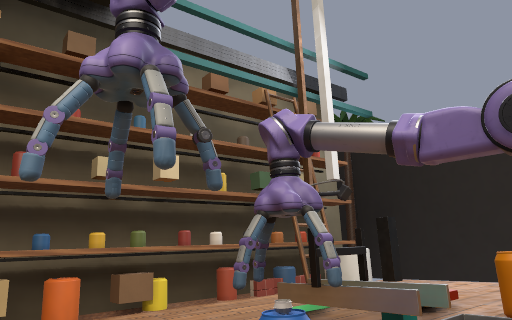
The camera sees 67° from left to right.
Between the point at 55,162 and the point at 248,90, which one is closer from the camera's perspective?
the point at 55,162

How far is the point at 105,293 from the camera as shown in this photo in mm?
3363

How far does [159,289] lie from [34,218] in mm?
1178

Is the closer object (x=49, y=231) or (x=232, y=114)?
(x=49, y=231)

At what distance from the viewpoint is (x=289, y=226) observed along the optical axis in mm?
4875

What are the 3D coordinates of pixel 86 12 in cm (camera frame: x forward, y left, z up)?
(358.4, 158.0, 137.5)

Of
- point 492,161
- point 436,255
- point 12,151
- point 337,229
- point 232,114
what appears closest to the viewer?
point 12,151

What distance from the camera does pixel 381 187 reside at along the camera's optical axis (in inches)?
437.00

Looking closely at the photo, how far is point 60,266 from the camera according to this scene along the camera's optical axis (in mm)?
3190

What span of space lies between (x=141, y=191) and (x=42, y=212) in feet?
2.694

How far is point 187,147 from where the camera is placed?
3833 mm

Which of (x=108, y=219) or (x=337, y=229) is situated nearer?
(x=108, y=219)

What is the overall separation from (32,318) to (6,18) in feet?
8.247

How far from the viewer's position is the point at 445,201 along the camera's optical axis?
9622 mm

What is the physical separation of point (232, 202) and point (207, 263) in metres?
0.693

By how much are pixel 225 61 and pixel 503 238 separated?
25.144 feet

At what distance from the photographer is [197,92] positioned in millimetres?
3761

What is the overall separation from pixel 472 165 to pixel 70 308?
9247mm

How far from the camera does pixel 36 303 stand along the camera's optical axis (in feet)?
9.950

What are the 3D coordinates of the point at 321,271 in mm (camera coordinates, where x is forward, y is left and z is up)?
(5064, -863, -1468)

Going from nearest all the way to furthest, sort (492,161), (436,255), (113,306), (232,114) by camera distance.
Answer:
(113,306) → (232,114) → (492,161) → (436,255)

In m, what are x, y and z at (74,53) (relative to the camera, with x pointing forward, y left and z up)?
(3.158, 1.491, 0.875)

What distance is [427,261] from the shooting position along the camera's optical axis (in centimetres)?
981.3
